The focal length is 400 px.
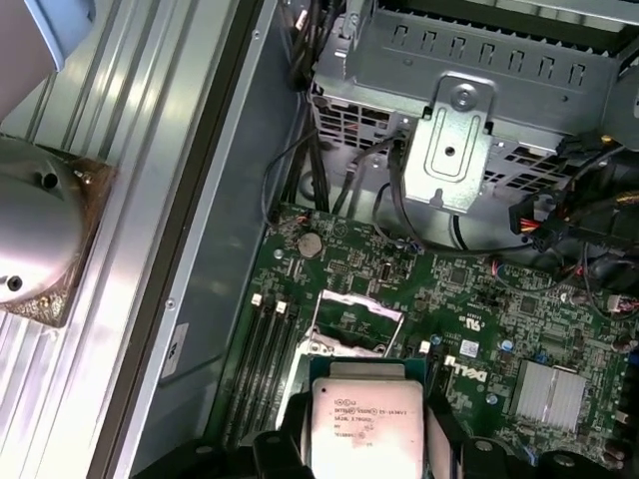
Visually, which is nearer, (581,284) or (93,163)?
(581,284)

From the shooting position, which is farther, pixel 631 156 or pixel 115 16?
pixel 115 16

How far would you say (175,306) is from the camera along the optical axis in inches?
7.19

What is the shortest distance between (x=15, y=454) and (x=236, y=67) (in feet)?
1.314

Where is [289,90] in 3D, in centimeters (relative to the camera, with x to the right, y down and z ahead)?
(-2.1, -11.7, 29.5)

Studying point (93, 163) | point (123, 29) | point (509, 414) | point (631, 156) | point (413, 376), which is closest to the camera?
point (413, 376)

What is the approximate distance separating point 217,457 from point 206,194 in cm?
11.9

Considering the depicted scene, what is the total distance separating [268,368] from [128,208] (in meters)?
0.201

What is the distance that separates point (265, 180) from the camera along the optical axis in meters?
0.293

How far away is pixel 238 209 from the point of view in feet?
0.840

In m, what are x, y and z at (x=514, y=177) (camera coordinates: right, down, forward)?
(0.153, -0.054, 0.306)

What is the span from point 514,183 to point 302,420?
0.892ft

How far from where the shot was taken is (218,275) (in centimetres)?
25.4

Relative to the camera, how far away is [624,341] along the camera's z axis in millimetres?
301

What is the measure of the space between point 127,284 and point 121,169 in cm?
11.1

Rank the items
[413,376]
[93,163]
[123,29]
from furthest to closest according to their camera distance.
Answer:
1. [123,29]
2. [93,163]
3. [413,376]

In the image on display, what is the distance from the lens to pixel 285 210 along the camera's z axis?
33.6 centimetres

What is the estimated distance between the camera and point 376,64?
25.7cm

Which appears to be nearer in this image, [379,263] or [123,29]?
[379,263]

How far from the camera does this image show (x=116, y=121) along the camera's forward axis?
38.3cm

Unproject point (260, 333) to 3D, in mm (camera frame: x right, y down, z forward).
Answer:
(-47, 71, 325)

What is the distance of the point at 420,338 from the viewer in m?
0.315

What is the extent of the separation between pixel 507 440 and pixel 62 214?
41.0 cm
